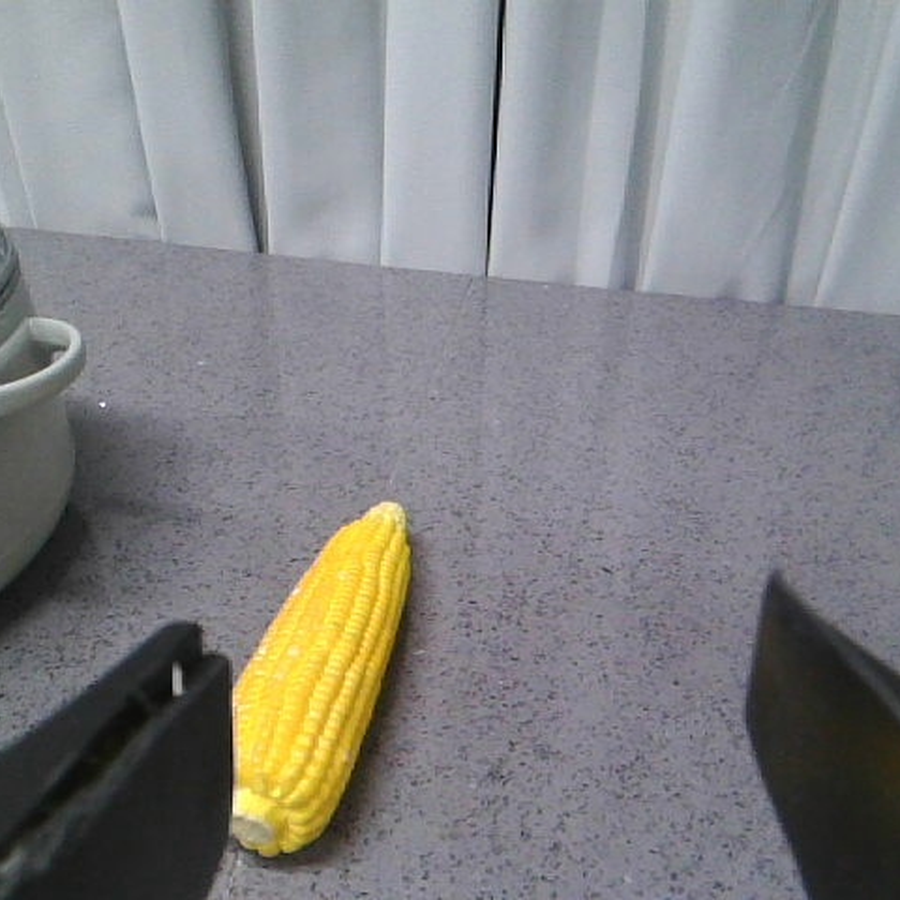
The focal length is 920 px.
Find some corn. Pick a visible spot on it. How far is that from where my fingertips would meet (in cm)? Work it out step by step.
Where the fingertips would meet: at (490, 681), depth ≈ 11.7 cm
Corn: at (304, 698), depth ≈ 32.7 cm
Ahead = object depth - fingertip depth = 32.7 - 11.7 = 21.0 cm
Right of the fingertips ≈ -6.0 cm
Down from the fingertips ≈ 6.3 cm
Total distance = √(ahead² + right² + down²) = √(21.0² + (-6.0)² + 6.3²) = 22.7 cm
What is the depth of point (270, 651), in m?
0.348
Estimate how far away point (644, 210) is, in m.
0.739
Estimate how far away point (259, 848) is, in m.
0.316
